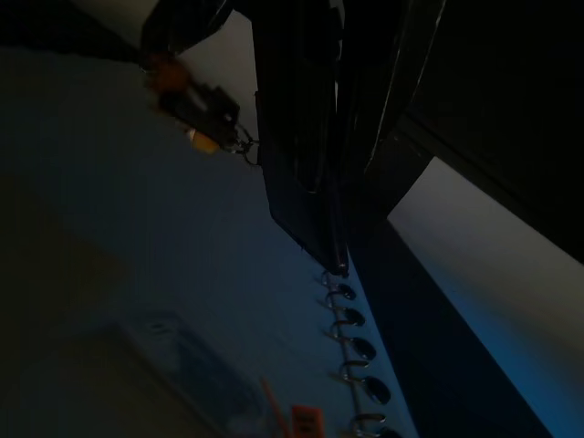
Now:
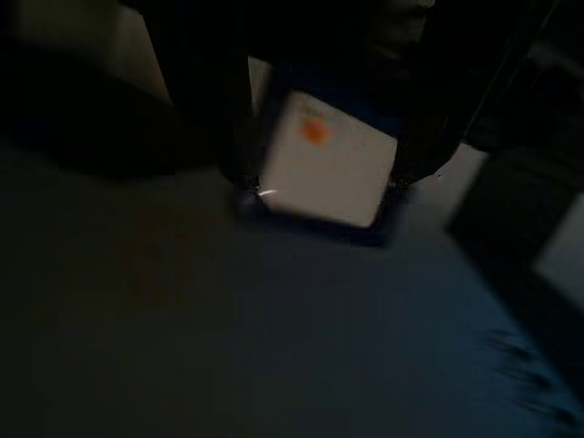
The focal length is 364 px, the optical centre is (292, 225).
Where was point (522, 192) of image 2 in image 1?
[389, 150]
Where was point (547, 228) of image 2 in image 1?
[403, 185]
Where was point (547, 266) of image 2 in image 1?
[397, 218]
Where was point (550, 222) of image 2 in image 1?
[406, 180]
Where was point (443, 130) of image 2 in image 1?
on the gripper
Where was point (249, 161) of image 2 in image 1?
on the gripper
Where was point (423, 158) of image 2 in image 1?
on the gripper
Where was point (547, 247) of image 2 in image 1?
[400, 202]
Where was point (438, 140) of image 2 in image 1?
on the gripper
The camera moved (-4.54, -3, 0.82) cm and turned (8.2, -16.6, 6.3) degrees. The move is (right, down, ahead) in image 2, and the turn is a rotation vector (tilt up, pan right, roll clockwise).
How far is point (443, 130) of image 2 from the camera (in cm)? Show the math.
Match in image 1: it moves with the camera, so can't triangulate
Depth ~ 8.1 cm
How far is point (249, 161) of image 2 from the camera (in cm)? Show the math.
Match in image 1: it moves with the camera, so can't triangulate
Depth ~ 9.4 cm
